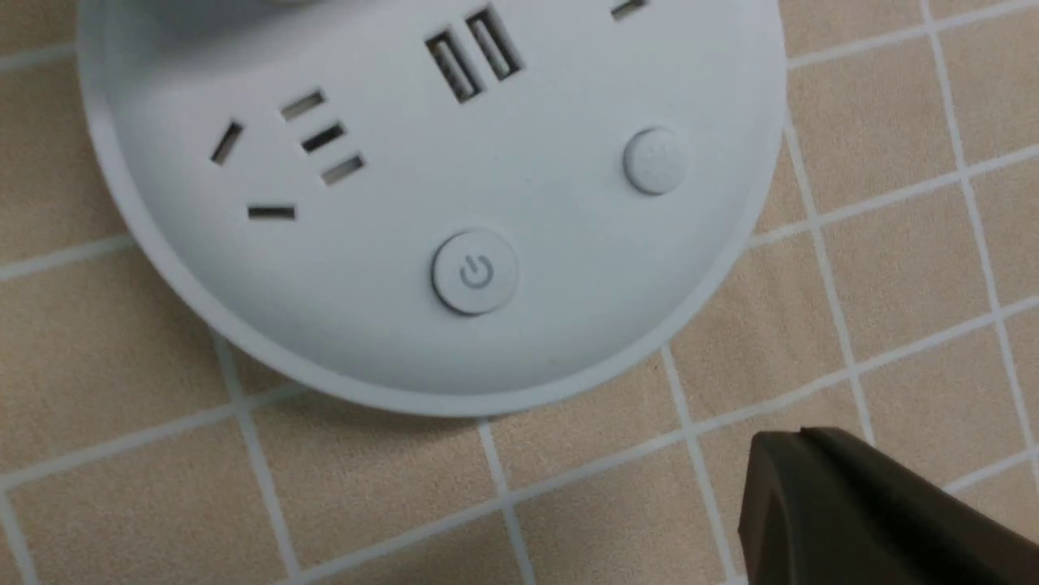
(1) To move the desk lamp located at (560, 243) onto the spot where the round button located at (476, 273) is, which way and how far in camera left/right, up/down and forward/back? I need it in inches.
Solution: 0.6 left / 0.2 down / 0.2 back
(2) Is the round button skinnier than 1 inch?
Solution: yep
